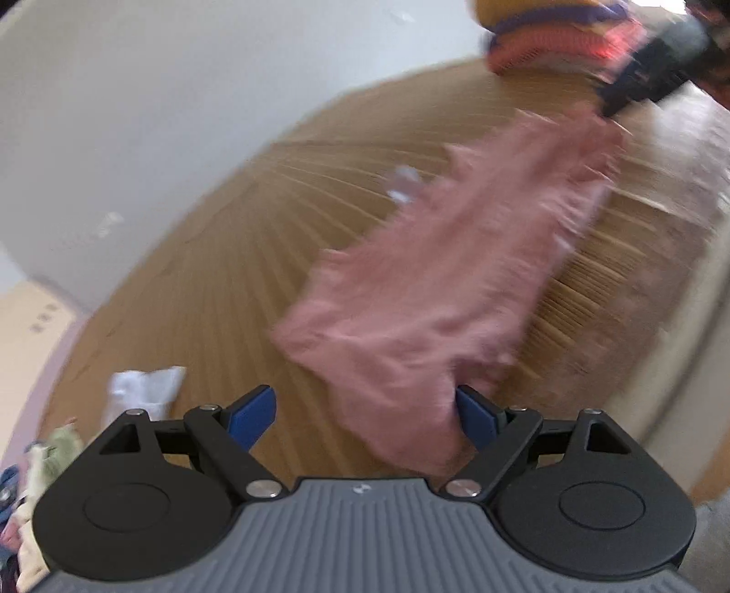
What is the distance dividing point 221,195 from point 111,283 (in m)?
1.12

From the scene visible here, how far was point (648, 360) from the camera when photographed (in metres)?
0.11

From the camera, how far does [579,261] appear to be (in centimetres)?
17.0

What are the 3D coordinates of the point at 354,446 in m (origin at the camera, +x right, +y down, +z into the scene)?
(-0.005, 0.076, 0.175)

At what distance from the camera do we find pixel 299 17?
1.30m

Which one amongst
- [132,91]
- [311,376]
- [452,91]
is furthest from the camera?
[132,91]

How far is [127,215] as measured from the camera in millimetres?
1510

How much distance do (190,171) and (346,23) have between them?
118.7cm

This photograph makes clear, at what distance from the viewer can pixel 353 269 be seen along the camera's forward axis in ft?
0.90

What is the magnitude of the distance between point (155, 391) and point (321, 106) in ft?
5.69

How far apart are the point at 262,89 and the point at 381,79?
2.178 feet

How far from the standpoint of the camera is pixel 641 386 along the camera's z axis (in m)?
0.11

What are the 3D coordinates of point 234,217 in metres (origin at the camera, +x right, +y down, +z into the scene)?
(-0.292, -0.203, 0.711)

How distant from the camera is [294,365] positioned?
0.811 ft

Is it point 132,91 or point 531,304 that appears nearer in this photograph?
point 531,304

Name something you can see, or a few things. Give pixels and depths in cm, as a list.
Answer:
- white garment [142,392]: 29.9 cm

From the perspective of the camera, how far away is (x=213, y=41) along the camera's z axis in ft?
4.04

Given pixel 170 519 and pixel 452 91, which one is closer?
pixel 170 519
